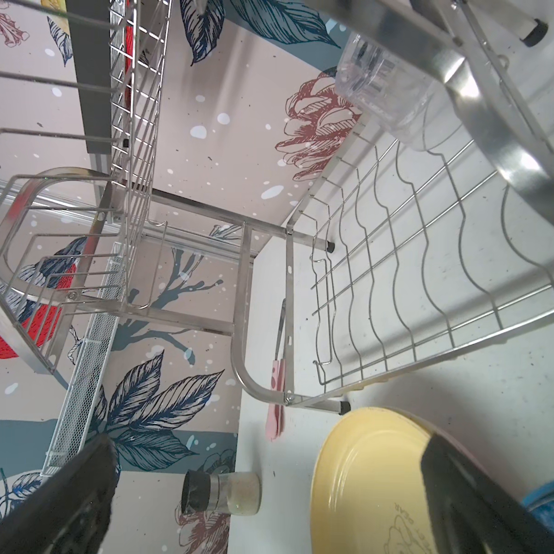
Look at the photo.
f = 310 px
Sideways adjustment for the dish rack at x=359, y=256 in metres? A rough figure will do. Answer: That's 0.13 m right.
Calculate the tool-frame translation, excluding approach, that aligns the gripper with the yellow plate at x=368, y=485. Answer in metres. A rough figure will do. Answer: It's 0.09 m right and 0.21 m down.
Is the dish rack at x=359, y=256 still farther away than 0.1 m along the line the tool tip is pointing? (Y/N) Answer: Y
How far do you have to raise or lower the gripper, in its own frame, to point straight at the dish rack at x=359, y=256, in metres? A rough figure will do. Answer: Move 0.08 m down.
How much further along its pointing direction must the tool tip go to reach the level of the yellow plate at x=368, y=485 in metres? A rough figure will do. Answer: The yellow plate at x=368, y=485 is 0.11 m ahead.
